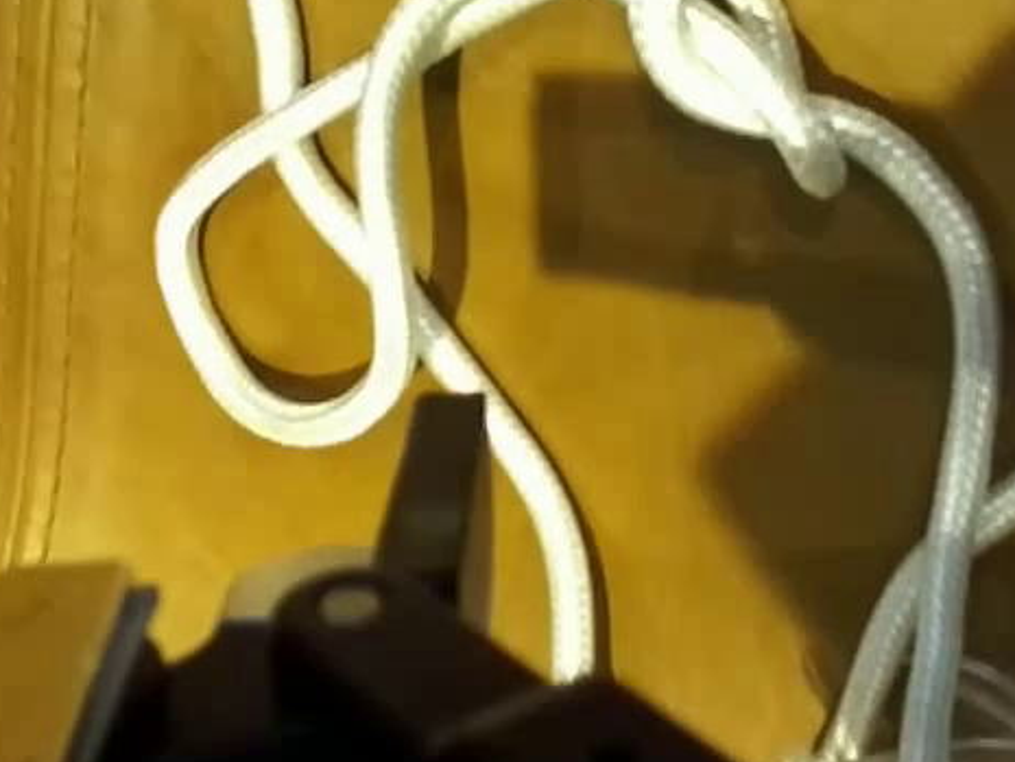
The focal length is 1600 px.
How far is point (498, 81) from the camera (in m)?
0.24
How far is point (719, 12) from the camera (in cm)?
22.0
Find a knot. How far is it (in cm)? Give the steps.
Pixel: (712, 40)
Edge pixels: (668, 98), (795, 47)
Size in pixels = sqrt((795 - 668)^2 + (98 - 47)^2) = 137 px
True size: about 1.9 cm
Distance from the camera = focal length * true size / size in pixels = 1600 * 1.9 / 137 = 22.2 cm
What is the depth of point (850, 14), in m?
0.22
